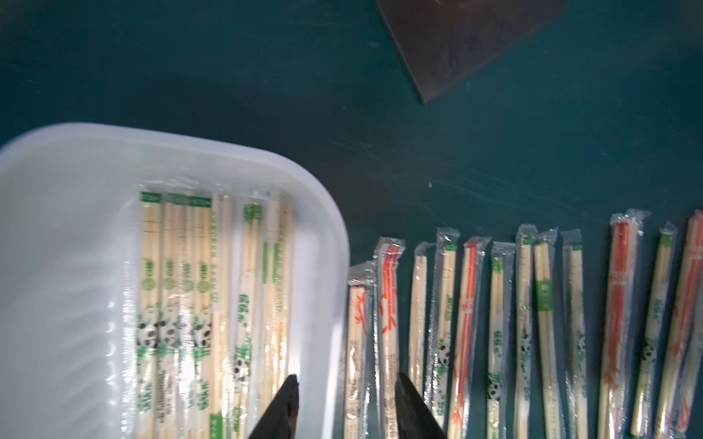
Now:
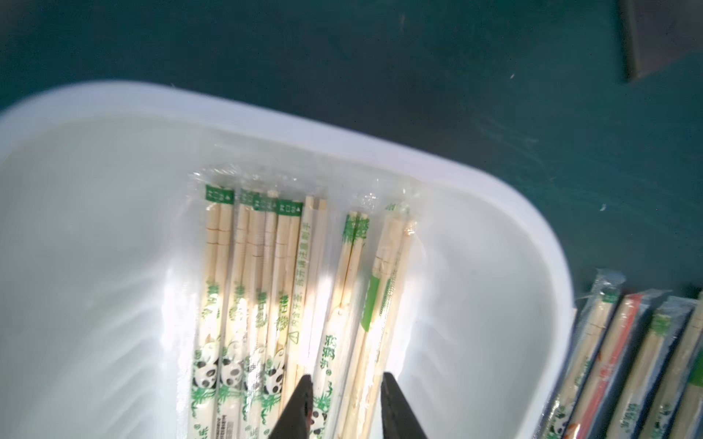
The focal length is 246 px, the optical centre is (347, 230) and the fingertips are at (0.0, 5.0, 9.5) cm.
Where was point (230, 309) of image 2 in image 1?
[164, 280]
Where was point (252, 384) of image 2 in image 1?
[185, 340]
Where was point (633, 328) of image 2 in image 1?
[479, 269]
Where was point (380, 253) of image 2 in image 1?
[269, 228]
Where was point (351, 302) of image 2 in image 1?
[256, 267]
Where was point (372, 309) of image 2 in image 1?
[268, 270]
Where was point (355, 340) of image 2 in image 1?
[262, 296]
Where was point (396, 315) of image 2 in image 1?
[291, 273]
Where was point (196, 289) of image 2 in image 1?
[136, 266]
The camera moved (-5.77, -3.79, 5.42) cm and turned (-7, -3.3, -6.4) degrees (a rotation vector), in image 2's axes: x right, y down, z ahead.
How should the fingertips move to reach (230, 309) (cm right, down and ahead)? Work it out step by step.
Same point in image 1: (164, 280)
Lens distortion: small
Without the rotation = (164, 280) rotated by (7, 3.3, 6.4) degrees = (185, 229)
Parallax in y = 229 − 309 = -80 px
Pixels from centre = 229 − 230 = -1 px
Depth = (focal length × move down − pixels from centre × move ahead) / parallax = (246 × (-3.79) − (-1) × 5.42) / (-80) = (-932.34 − (-5.42)) / (-80) = -926.92 / (-80) = 11.6 cm
Right of the camera ≈ -5.5 cm
Down from the camera ≈ 3.5 cm
From the fingertips = (right, down, depth) − fingertips = (-5.5, 3.5, 11.6) − (0.0, 5.0, 9.5) = (-5.5, -1.5, 2.1) cm
Between the fingers? no
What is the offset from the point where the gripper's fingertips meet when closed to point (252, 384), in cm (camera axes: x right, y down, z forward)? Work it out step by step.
Same point in image 1: (185, 340)
Lens distortion: small
Without the rotation = (185, 340) rotated by (7, 3.3, 6.4) degrees = (202, 286)
Parallax in y = 286 − 384 = -98 px
Pixels from centre = 286 − 230 = 56 px
Depth = (focal length × move down − pixels from centre × move ahead) / parallax = (246 × (-3.79) − 56 × 5.42) / (-98) = (-932.34 − 303.52) / (-98) = -1235.86 / (-98) = 12.6 cm
Right of the camera ≈ -4.9 cm
Down from the camera ≈ 7.4 cm
From the fingertips = (right, down, depth) − fingertips = (-4.9, 7.4, 12.6) − (0.0, 5.0, 9.5) = (-4.9, 2.4, 3.1) cm
Between the fingers? no
